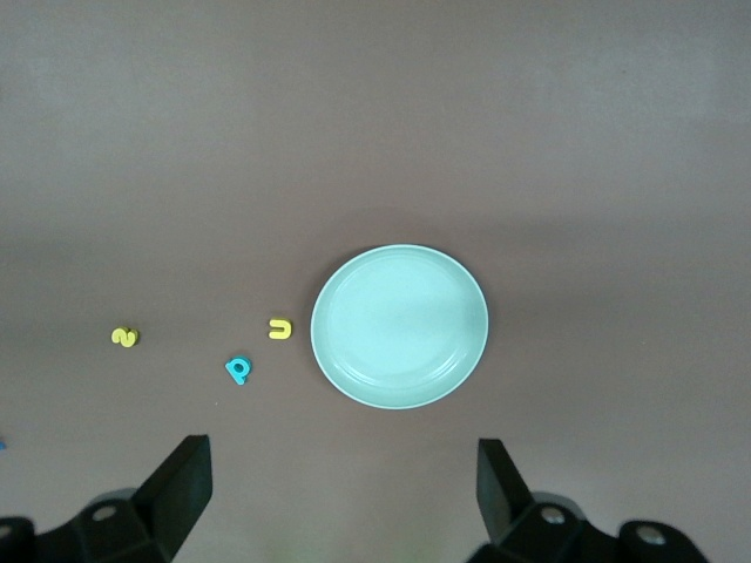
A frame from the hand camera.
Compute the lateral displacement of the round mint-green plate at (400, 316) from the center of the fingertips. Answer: Probably 4.0 centimetres right.
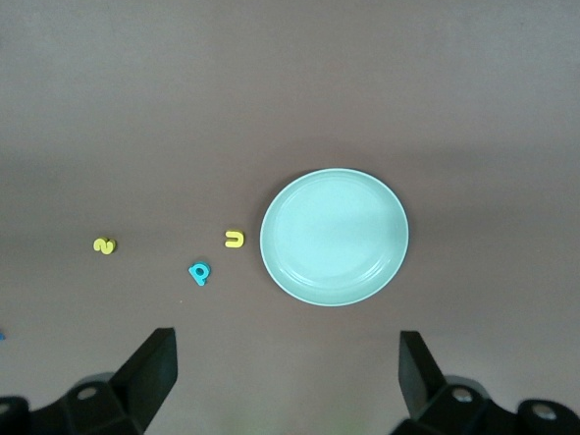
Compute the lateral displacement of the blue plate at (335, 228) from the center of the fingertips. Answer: Probably 4.0 centimetres right.
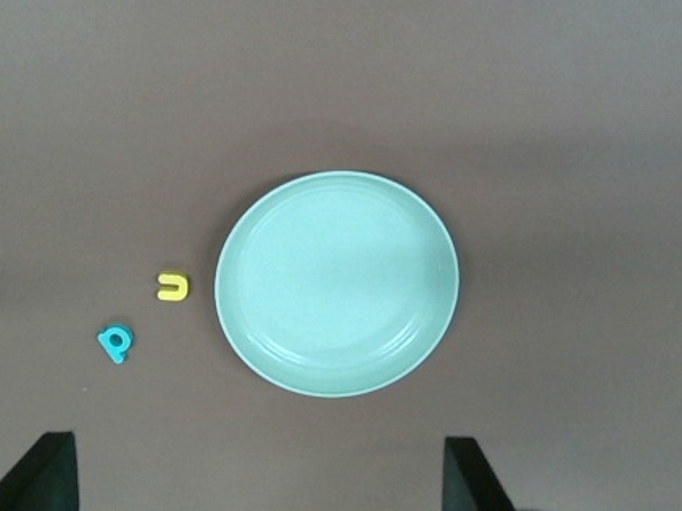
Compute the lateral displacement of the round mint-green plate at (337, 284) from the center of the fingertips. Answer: Probably 4.0 centimetres right.
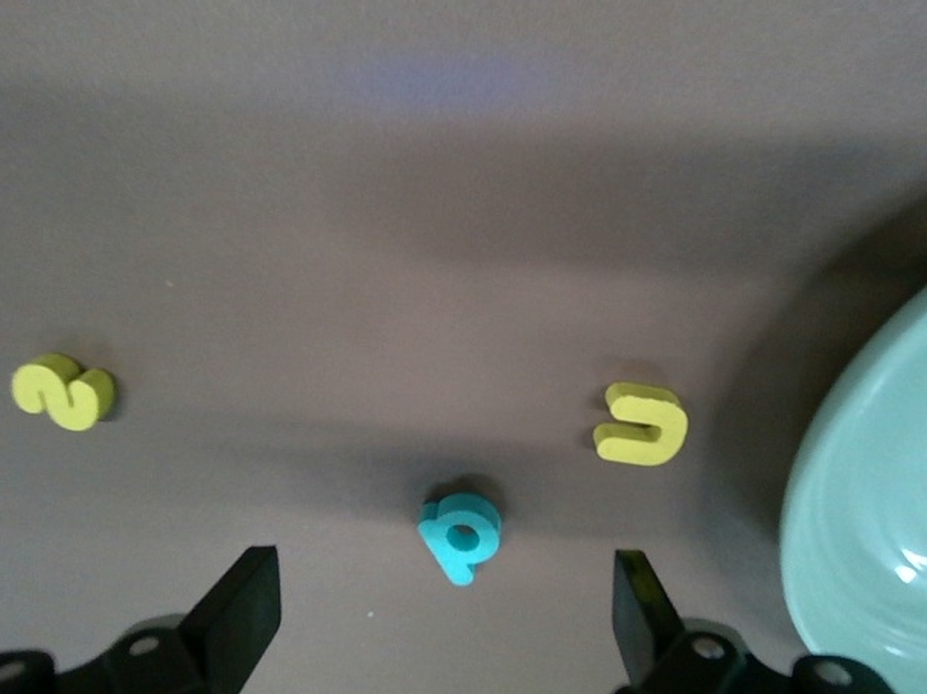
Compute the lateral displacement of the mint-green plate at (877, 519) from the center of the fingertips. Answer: Probably 13.3 centimetres right.
